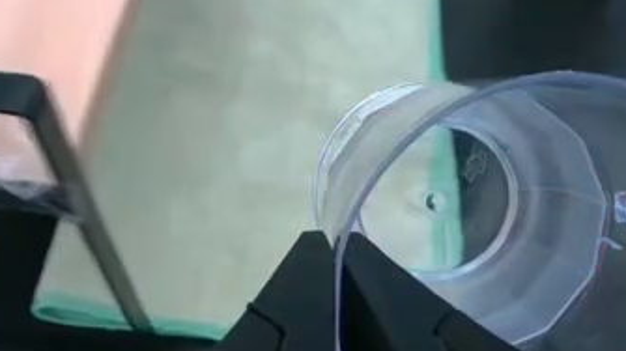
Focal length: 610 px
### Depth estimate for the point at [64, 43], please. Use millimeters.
Looks like 173mm.

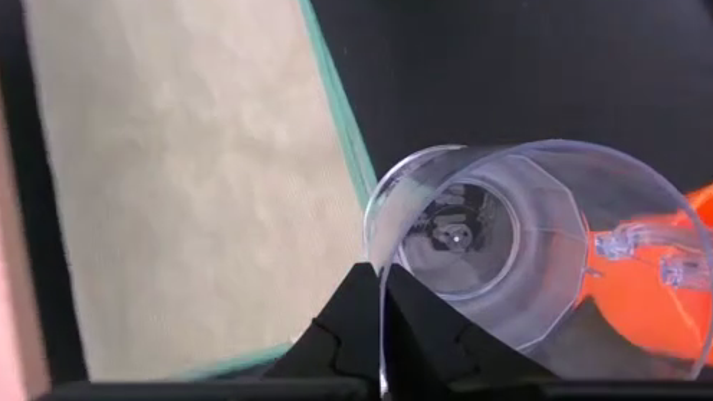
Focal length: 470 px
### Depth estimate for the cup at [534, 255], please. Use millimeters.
Looks like 157mm.

